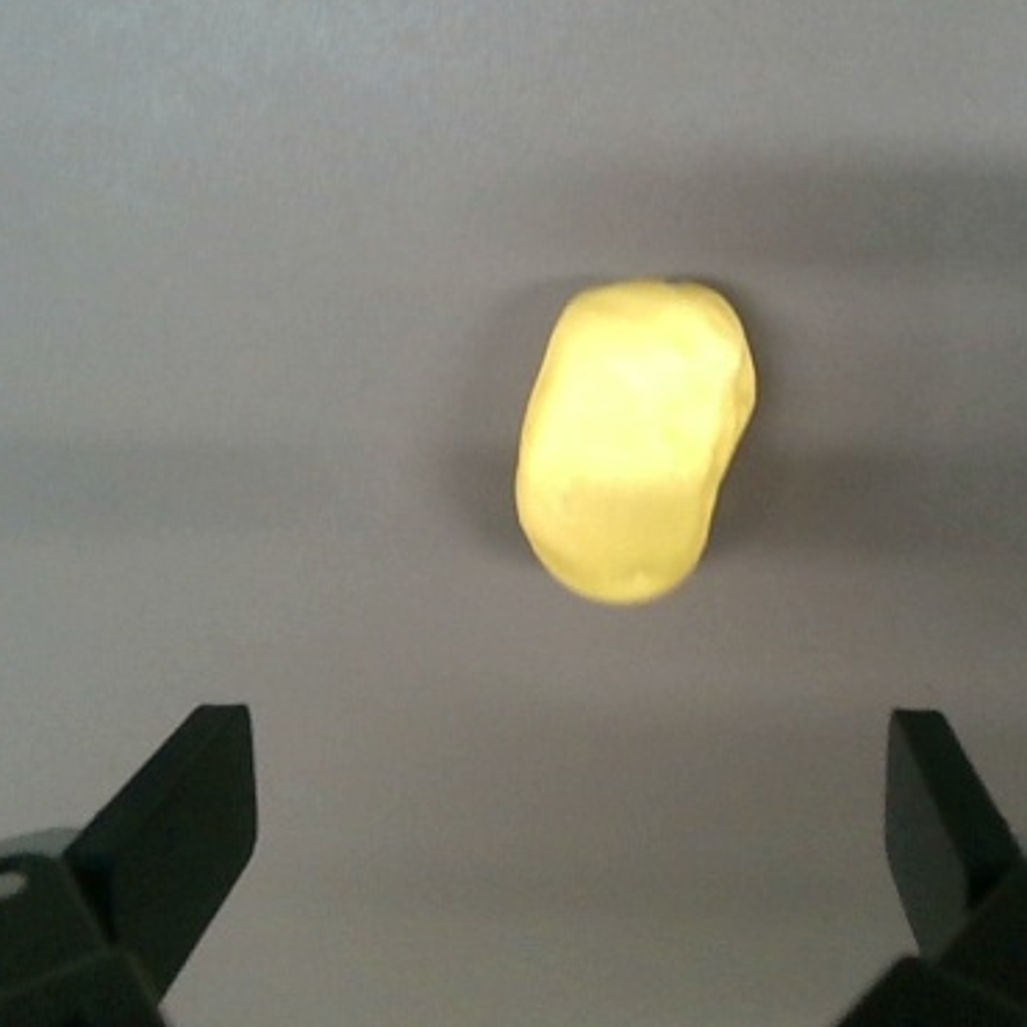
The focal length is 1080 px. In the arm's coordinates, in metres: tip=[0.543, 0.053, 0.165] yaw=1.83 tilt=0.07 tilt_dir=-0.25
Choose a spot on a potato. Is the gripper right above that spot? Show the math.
Potato: at (634, 437)
Going straight down, the gripper lands at: (615, 540)
Error right in the picture ~ 0.005 m
Error up in the picture ~ 0.029 m
Picture right, in the arm's axes = (cos(yaw), sin(yaw)) = (cos(1.83), sin(1.83)) = (-0.256, 0.967)
Picture up, in the arm's axes = (-sin(yaw), cos(yaw)) = (-0.967, -0.256)
Move = error right * picture right + error up * picture up = 0.005 * (-0.256, 0.967) + 0.029 * (-0.967, -0.256) = (-0.029, -0.003) m
New position = tip + move = (0.543, 0.053) + (-0.029, -0.003) = (0.514, 0.050) m
Distance to move = sqrt((-0.029)**2 + (-0.003)**2) = 0.029 m
Lined up (within 0.02 m)? 0.029 >= 0.02, so no
